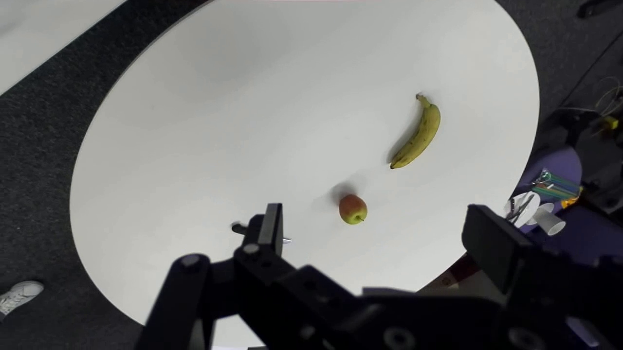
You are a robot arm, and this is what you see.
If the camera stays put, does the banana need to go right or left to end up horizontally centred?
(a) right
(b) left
b
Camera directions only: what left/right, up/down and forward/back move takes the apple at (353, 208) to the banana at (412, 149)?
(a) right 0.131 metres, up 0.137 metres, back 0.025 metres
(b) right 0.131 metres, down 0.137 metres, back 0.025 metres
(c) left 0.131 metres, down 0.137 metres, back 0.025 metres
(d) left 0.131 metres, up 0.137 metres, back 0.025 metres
a
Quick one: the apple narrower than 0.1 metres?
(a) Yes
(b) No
a
